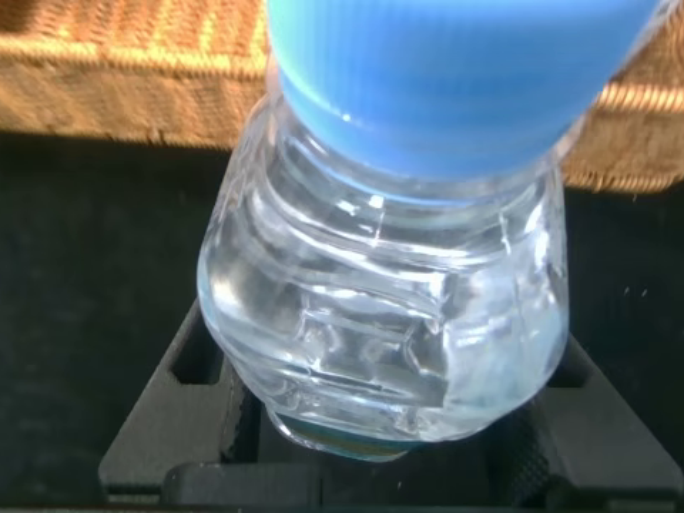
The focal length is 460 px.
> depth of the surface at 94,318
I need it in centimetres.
Somewhere near 21cm.
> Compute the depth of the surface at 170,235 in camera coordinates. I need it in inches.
The surface at 170,235 sits about 9in away.
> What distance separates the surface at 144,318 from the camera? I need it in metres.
Its depth is about 0.21m.
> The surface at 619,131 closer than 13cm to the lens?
No
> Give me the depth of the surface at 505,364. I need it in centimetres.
About 7cm.
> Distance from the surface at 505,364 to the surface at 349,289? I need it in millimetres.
26mm
